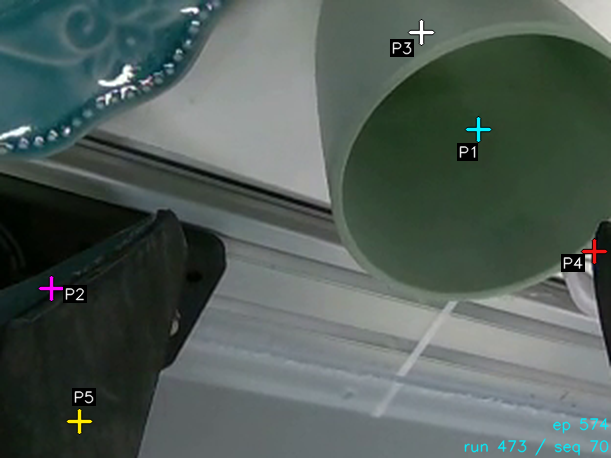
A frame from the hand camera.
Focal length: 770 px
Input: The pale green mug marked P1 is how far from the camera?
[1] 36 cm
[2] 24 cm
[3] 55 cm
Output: [2] 24 cm
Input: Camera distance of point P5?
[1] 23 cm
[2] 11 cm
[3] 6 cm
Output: [2] 11 cm
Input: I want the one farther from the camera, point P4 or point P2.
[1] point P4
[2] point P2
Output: [1] point P4
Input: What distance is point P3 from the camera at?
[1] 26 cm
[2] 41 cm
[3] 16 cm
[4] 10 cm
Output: [3] 16 cm
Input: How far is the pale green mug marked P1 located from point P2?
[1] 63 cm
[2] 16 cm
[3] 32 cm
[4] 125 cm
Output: [2] 16 cm
